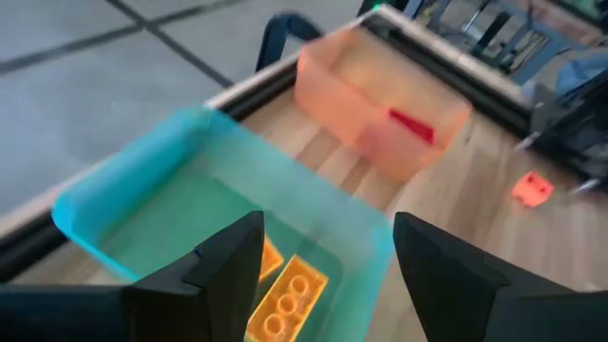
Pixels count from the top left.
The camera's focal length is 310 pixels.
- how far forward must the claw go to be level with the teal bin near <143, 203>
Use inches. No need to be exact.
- Close to 5 inches.
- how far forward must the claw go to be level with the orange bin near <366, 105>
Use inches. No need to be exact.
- Close to 9 inches.
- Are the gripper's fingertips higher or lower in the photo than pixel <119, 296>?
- The gripper's fingertips are higher in the photo.
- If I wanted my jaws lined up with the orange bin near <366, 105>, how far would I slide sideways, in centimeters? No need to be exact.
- About 5 centimeters to the right, I think.
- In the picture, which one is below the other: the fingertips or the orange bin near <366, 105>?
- In the picture, the fingertips are below the orange bin near <366, 105>.
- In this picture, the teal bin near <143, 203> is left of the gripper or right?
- From what I can see, left.
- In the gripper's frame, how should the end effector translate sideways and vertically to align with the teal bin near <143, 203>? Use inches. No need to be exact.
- You'd move 6 inches to the left and 2 inches down.
